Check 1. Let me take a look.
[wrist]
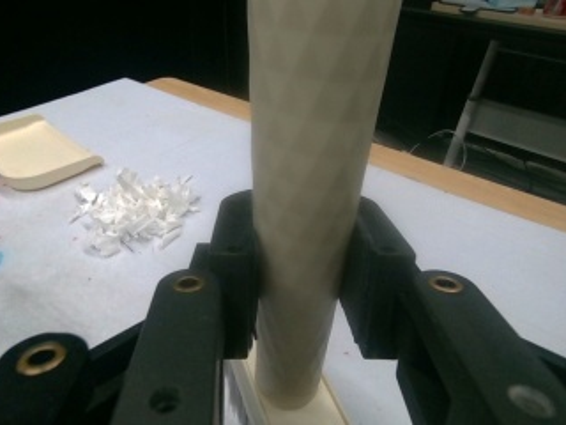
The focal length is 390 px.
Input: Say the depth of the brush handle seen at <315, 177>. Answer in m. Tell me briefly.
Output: Roughly 0.074 m.
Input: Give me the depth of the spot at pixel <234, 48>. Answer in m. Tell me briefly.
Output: 1.526 m or so.
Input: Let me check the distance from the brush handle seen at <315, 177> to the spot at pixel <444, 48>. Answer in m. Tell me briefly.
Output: Approximately 1.725 m.
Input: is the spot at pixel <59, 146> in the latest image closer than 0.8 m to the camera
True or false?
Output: True.
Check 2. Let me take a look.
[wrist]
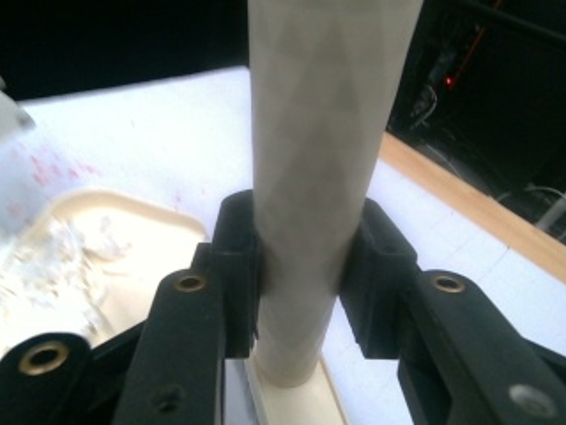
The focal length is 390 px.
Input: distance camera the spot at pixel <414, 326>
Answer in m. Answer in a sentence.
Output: That's 0.075 m.
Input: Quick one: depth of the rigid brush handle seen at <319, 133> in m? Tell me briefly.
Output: About 0.066 m.
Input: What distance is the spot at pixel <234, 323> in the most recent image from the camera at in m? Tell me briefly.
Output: Close to 0.082 m.
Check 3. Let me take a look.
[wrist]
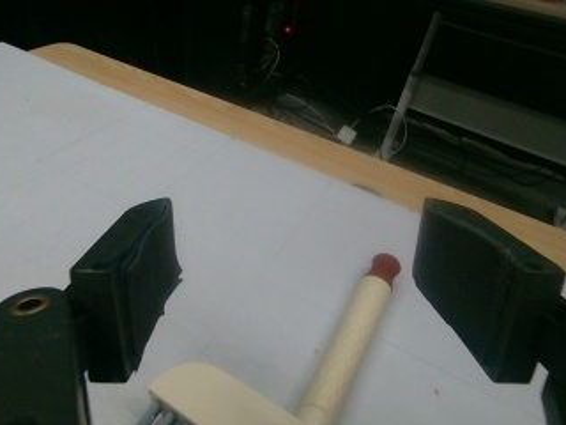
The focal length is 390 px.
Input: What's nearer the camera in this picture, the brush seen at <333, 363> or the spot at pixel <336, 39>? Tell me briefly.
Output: Looks like the brush seen at <333, 363>.
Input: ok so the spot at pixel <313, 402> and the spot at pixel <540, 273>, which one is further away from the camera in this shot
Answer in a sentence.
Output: It's the spot at pixel <313, 402>.
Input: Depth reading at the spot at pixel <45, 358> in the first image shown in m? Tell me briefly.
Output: About 0.059 m.
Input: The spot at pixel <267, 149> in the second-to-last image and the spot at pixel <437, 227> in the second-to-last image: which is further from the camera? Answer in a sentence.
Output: I'd go with the spot at pixel <437, 227> in the second-to-last image.
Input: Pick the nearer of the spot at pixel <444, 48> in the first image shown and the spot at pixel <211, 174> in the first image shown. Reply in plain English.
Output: Should be the spot at pixel <211, 174> in the first image shown.
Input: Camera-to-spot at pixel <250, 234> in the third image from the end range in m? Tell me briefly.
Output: Depth: 0.087 m.
